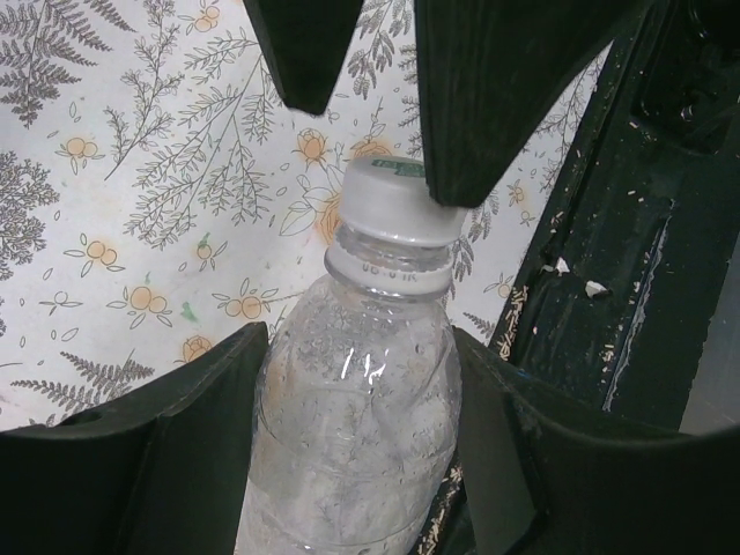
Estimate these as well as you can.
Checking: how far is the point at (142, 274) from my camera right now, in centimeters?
Around 25.4 cm
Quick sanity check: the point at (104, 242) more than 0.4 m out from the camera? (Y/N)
N
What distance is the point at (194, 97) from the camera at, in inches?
Around 10.6 in
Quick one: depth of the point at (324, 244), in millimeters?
Around 272 mm
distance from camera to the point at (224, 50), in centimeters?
Around 27.5 cm
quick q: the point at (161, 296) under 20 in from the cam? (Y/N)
Y
